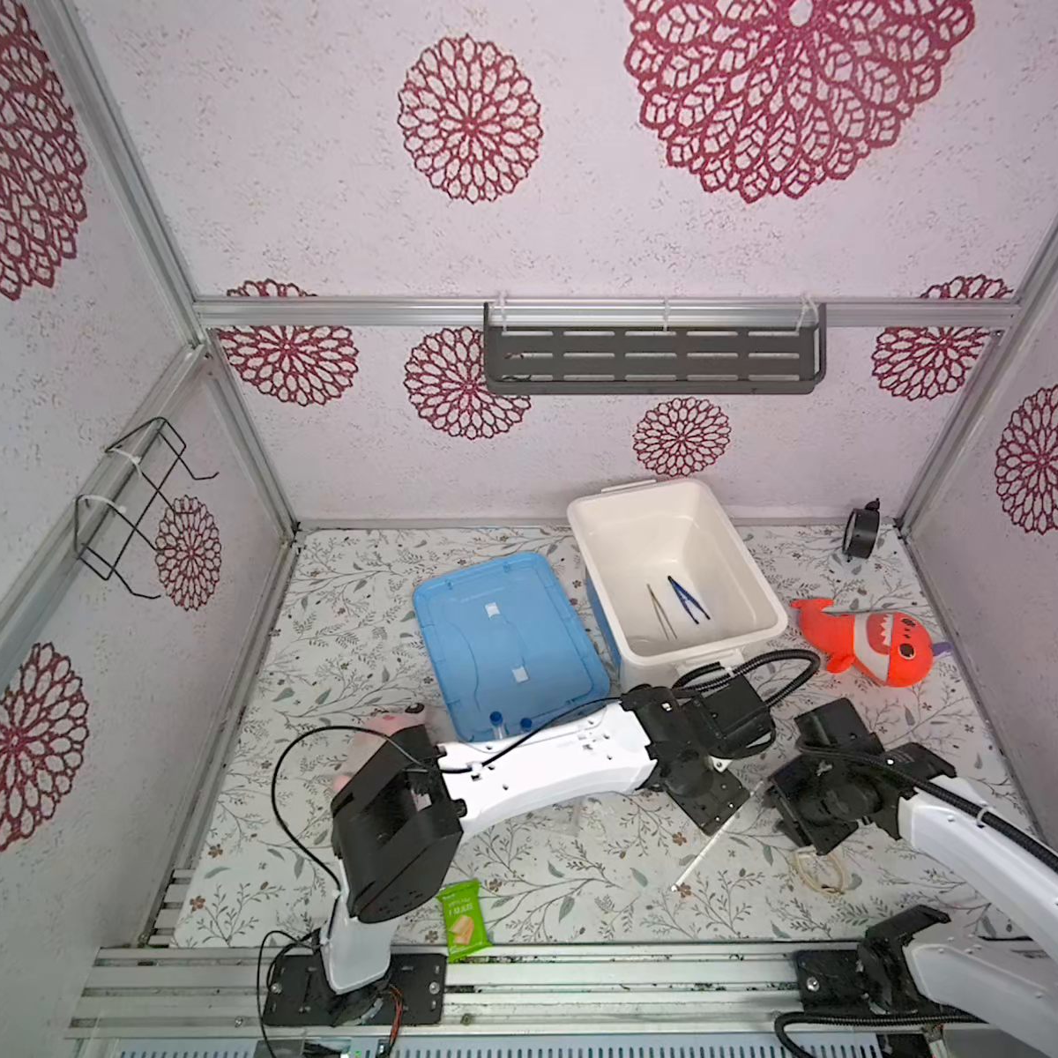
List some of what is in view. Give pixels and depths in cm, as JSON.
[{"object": "green snack packet", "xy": [466, 927], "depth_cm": 79.1}]
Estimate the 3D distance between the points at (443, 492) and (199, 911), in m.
0.746
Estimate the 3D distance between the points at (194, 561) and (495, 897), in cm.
65.9
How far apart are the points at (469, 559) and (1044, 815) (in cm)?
97.1
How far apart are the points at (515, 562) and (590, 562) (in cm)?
27.0
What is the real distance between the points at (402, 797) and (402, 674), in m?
0.535
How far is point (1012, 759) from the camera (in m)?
0.994
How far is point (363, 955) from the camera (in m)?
0.603
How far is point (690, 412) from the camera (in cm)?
111.5
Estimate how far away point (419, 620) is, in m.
1.087
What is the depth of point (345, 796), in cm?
50.6
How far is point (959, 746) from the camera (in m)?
0.955
